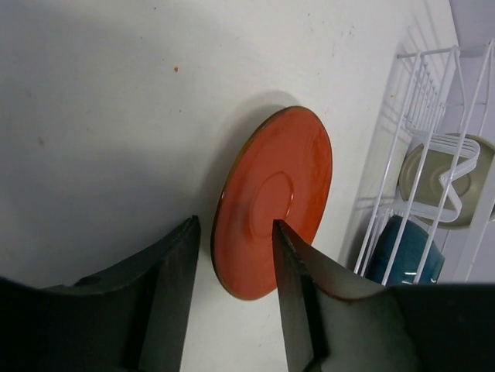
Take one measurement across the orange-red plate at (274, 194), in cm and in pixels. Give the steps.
Actual size: about 11.4 cm
Edge pixels: (236, 298), (307, 108)
Size in the image = sqrt((307 - 236)^2 + (298 - 108)^2) = 203 px
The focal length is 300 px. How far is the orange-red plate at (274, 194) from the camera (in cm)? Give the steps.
Depth = focal length * actual size / size in the image = 300 * 11.4 / 203 = 16.8 cm
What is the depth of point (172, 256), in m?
0.098
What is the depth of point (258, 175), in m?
0.164
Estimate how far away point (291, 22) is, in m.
0.167
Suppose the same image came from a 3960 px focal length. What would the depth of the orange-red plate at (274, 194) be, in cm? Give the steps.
Depth = focal length * actual size / size in the image = 3960 * 11.4 / 203 = 222.4 cm
